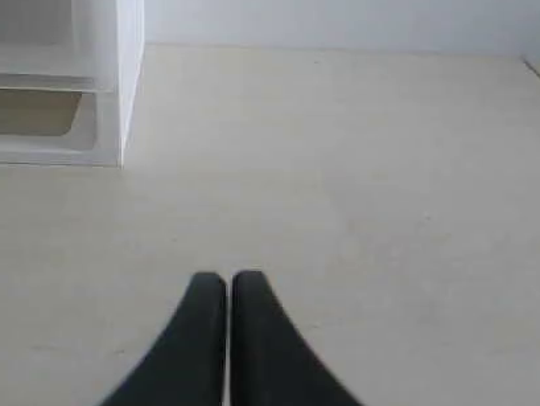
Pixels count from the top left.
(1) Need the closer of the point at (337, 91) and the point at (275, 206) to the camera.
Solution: The point at (275, 206)
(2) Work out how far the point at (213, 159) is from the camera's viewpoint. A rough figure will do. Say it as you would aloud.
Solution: Four hundred eighty-three millimetres
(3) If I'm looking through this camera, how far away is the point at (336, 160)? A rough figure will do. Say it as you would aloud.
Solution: Four hundred ninety-six millimetres
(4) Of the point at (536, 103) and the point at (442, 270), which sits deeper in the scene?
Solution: The point at (536, 103)
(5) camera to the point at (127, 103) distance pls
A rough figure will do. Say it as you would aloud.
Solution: Four hundred ninety-nine millimetres
